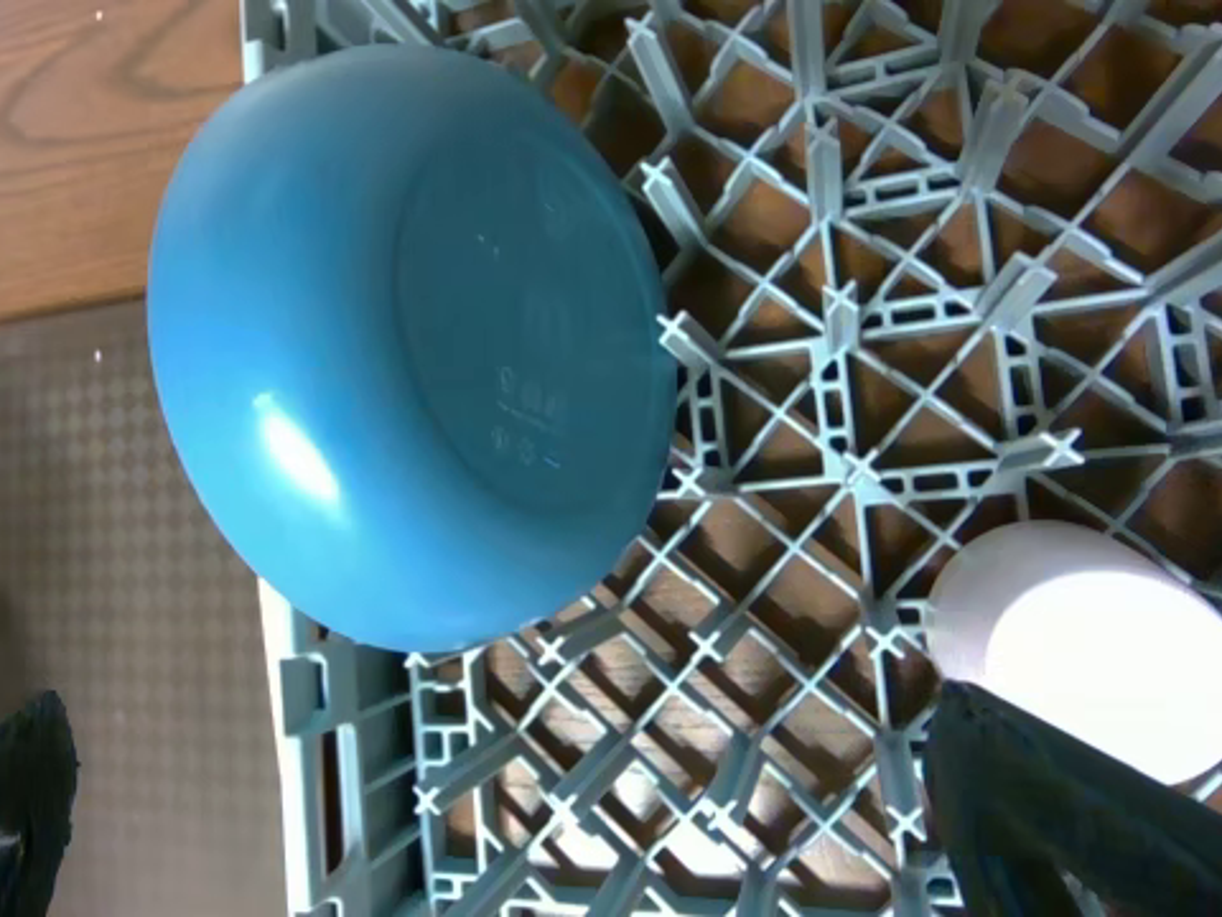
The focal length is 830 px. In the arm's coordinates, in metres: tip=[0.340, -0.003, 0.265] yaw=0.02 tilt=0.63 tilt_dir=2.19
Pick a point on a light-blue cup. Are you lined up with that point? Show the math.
Light-blue cup: at (416, 368)
Going straight down, the gripper lands at: (753, 590)
Error right in the picture ≈ -0.063 m
Error up in the picture ≈ 0.065 m
Picture right, in the arm's axes = (cos(yaw), sin(yaw)) = (cos(0.02), sin(0.02)) = (1.000, 0.020)
Picture up, in the arm's axes = (-sin(yaw), cos(yaw)) = (-0.020, 1.000)
Move = error right × picture right + error up × picture up = -0.063 × (1.000, 0.020) + 0.065 × (-0.020, 1.000) = (-0.064, 0.064) m
Goal = tip + move = (0.340, -0.003) + (-0.064, 0.064) = (0.276, 0.061) m
Length of the move = √((-0.064)² + 0.064²) = 0.091 m
Lined up (within 0.02 m)? 0.091 ≥ 0.02, so no
